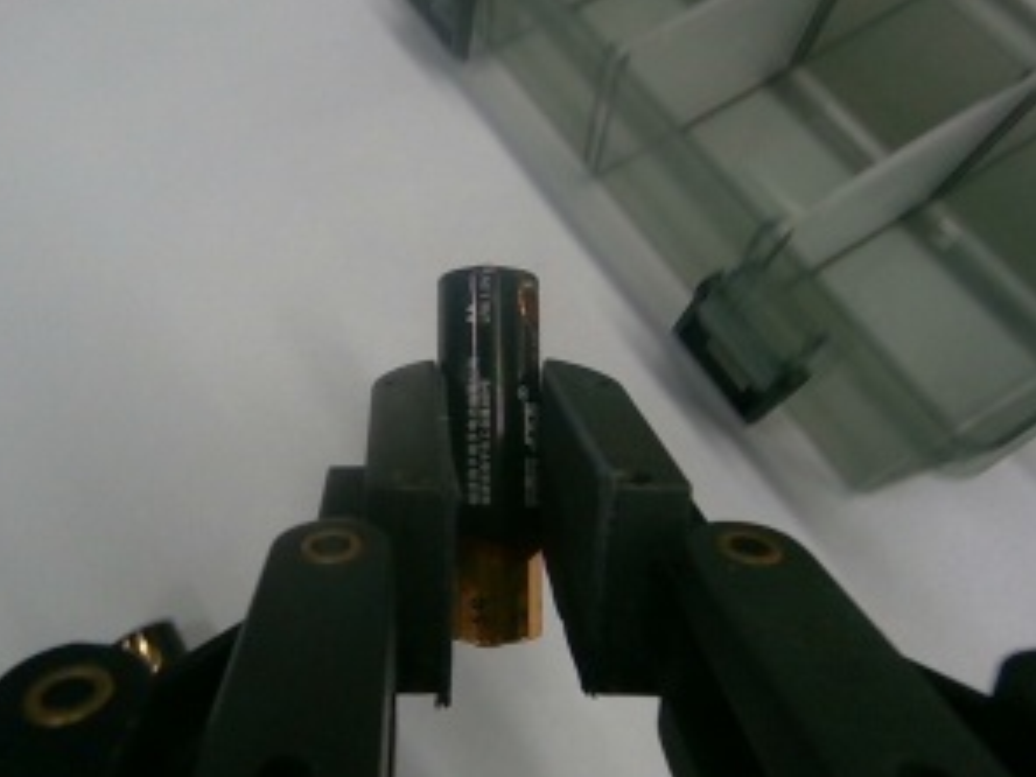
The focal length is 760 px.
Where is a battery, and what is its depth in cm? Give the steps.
Pixel: (488, 295)
Opposite edges: (487, 267), (492, 645)
Apparent size = sqrt((492 - 487)^2 + (645 - 267)^2) = 378 px
Real size ≈ 5.0 cm
Distance = focal length * real size / apparent size = 760 * 5.0 / 378 = 10.1 cm
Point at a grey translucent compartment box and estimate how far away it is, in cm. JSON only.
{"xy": [869, 141], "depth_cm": 18.6}
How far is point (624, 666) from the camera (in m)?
0.077
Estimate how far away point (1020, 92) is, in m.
0.141
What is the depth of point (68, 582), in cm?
16.7
